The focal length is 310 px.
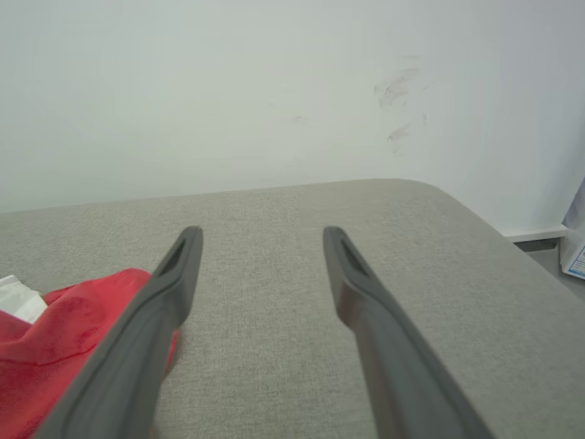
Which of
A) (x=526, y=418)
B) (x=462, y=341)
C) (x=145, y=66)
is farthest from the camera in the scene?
(x=145, y=66)

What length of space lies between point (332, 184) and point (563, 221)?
763 millimetres

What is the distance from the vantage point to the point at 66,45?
1.526 ft

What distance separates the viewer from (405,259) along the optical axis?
1.119 feet

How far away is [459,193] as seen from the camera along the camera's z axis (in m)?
0.761

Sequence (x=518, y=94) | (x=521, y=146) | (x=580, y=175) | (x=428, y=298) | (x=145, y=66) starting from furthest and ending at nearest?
(x=580, y=175) → (x=521, y=146) → (x=518, y=94) → (x=145, y=66) → (x=428, y=298)

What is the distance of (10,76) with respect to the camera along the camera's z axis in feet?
1.536

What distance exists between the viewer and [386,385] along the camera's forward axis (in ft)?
0.212

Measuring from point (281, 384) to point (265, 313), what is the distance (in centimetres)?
6.2

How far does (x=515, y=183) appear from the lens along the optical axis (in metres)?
0.773

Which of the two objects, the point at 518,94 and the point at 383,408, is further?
the point at 518,94

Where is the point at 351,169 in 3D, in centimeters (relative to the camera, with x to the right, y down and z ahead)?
(12.6, -10.9, 67.7)

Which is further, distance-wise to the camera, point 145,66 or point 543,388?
point 145,66

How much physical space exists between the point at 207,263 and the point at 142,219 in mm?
149

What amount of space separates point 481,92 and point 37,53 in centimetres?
83.4

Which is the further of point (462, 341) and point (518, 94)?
point (518, 94)

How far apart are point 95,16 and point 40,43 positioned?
0.109 meters

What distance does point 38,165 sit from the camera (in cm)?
55.2

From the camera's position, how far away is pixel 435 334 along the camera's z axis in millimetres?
262

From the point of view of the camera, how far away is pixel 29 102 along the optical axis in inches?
19.48

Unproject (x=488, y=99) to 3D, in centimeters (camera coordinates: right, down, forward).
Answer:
(39.7, -24.5, 65.0)

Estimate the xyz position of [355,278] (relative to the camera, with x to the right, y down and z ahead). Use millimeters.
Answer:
(17, 16, 85)

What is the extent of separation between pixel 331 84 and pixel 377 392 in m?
0.590
